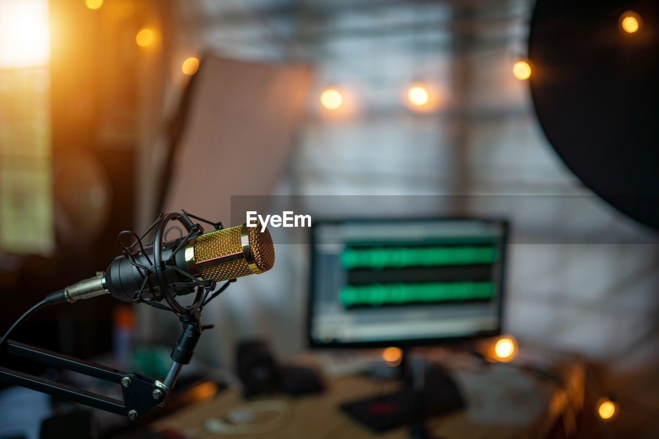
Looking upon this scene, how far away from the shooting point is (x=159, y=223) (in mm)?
556

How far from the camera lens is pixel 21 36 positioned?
6.98 feet

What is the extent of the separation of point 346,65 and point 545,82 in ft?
4.33

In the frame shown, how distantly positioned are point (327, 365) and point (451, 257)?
1.55ft

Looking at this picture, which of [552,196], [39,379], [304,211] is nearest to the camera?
[39,379]

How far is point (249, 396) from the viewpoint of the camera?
125 centimetres

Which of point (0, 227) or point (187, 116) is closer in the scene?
point (187, 116)

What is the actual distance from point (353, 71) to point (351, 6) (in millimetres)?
224

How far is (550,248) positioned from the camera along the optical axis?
1624mm

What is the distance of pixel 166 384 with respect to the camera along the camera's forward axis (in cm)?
56

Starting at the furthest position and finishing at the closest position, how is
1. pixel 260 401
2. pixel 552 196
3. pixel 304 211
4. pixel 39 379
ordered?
pixel 304 211 → pixel 552 196 → pixel 260 401 → pixel 39 379

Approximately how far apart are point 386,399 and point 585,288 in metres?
0.78

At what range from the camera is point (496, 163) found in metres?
1.67

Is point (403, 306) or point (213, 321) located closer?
point (403, 306)

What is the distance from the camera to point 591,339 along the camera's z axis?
159 centimetres

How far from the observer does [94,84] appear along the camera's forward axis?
2.07 meters

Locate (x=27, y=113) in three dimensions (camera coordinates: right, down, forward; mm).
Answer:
(-1313, -462, 2211)

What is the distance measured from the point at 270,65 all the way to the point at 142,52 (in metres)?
0.76

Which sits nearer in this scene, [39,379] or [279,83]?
[39,379]

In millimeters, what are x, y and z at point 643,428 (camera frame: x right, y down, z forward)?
(936, 626, 1519)

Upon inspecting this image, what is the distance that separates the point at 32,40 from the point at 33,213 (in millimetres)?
728

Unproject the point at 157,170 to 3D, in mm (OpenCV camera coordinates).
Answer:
(-477, -137, 1416)

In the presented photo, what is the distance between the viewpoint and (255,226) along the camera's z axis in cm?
54
